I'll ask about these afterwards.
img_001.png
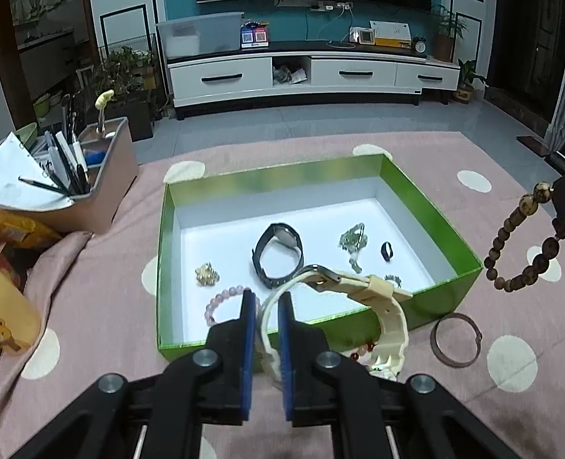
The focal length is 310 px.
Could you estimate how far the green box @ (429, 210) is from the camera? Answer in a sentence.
The camera sees the green box @ (429, 210) at a depth of 0.300 m.

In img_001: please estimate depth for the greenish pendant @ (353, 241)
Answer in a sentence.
The greenish pendant @ (353, 241) lies at roughly 0.350 m from the camera.

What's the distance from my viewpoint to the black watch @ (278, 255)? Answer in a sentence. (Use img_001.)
The black watch @ (278, 255) is at a depth of 0.343 m.

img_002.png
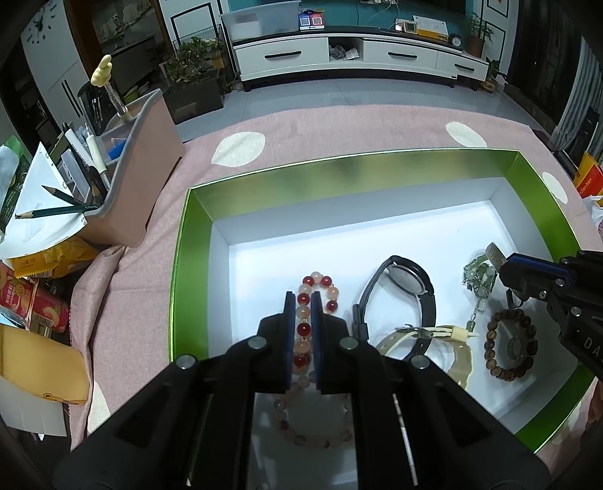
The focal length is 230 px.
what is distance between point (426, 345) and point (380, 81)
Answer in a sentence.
Point (426, 345) and point (380, 81) sit about 1.765 m from each other.

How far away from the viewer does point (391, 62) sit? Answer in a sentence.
The camera sees point (391, 62) at a depth of 1.183 m.

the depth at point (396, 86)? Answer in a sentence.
From the viewpoint of this photo, point (396, 86) is 1.269 m away.

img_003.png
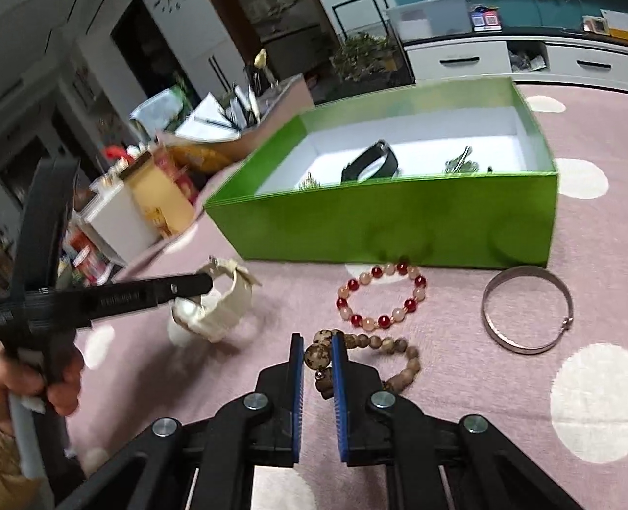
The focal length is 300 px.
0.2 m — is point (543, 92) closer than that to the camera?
No

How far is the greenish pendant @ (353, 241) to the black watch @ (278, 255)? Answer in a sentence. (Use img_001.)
The actual distance between the greenish pendant @ (353, 241) and the black watch @ (278, 255) is close to 0.088 m.

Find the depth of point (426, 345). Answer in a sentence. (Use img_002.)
Relative to the camera, point (426, 345) sits at a depth of 0.120 m.

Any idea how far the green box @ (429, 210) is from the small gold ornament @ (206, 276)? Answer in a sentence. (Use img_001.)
The 3D distance between the green box @ (429, 210) and the small gold ornament @ (206, 276) comes to 0.245 m.

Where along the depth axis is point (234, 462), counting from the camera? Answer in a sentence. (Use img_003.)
Along the camera's viewing axis, point (234, 462) is 0.054 m out.

